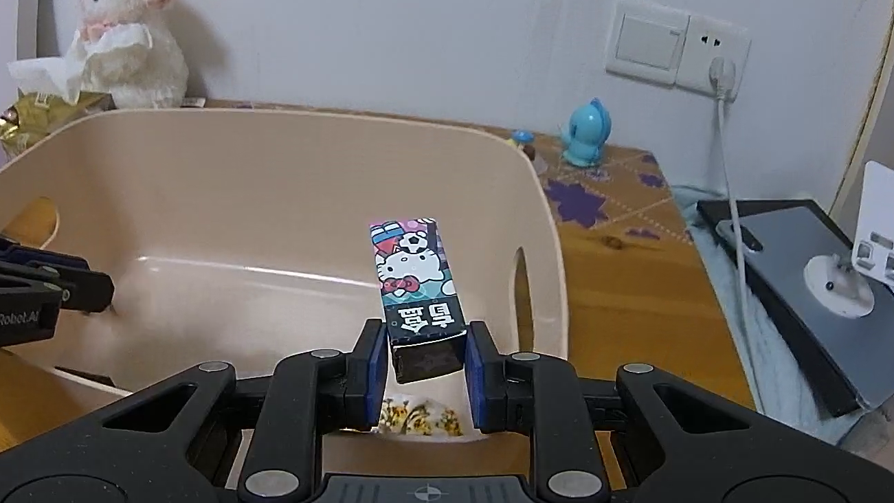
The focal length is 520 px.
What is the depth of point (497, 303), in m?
0.291
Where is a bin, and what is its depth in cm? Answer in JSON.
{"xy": [293, 122], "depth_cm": 29.9}
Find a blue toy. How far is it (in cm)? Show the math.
Pixel: (585, 139)
Endpoints: (574, 166), (597, 99)
Size in the image = √((597 − 574)² + (166 − 99)²) = 71 px
Real size ≈ 7.5 cm
Depth = focal length × real size ÷ size in the image = 520 × 7.5 ÷ 71 = 54.9 cm
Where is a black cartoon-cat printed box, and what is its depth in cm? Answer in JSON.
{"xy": [414, 277], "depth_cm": 14.9}
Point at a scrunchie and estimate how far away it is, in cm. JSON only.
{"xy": [420, 414], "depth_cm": 25.4}
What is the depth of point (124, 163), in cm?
31.5
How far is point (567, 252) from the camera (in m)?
0.404
